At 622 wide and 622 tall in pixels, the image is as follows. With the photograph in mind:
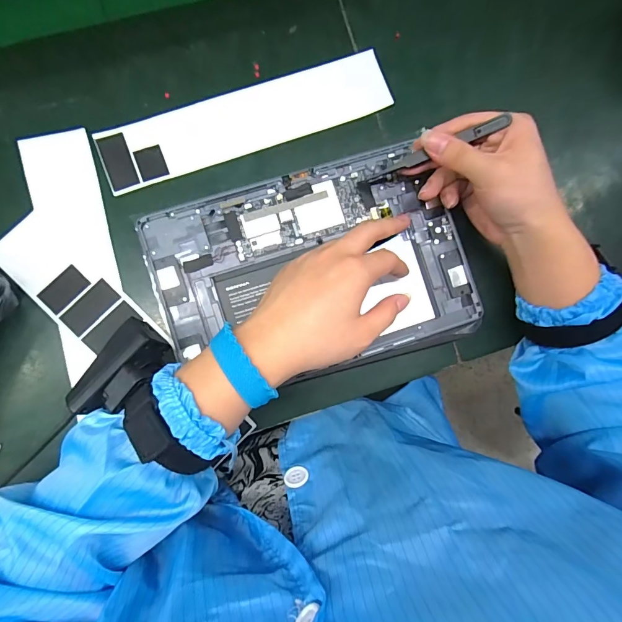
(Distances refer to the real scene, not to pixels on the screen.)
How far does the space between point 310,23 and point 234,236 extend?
0.220 metres

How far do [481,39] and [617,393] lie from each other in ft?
1.115

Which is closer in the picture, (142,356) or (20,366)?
(142,356)

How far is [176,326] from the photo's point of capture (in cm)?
31.0

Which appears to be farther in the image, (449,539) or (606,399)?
(606,399)

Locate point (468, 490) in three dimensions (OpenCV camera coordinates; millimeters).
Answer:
(100, 114, 241)

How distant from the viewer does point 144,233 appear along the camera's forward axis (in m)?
0.309

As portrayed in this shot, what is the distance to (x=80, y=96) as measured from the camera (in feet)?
1.105

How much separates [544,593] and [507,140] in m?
0.282

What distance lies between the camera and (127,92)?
13.42 inches

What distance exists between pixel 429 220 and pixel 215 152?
0.204 metres

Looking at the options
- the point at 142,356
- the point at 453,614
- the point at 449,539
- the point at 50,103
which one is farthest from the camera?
the point at 50,103

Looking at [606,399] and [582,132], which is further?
[582,132]

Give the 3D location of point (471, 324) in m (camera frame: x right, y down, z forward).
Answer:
(0.139, 0.012, 0.329)

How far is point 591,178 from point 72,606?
1.754 ft

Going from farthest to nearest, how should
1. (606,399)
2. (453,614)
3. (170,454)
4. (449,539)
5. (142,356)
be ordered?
(606,399), (142,356), (170,454), (449,539), (453,614)

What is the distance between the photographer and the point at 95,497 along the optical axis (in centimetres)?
22.3

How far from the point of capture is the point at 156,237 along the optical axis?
31.0 cm

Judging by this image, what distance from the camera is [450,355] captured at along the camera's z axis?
354mm

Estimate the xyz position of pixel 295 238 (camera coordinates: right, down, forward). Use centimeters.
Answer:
(-1.3, -6.1, 32.2)

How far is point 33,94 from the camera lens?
33.2 cm

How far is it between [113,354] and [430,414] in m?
0.407

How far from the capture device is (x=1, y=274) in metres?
0.314
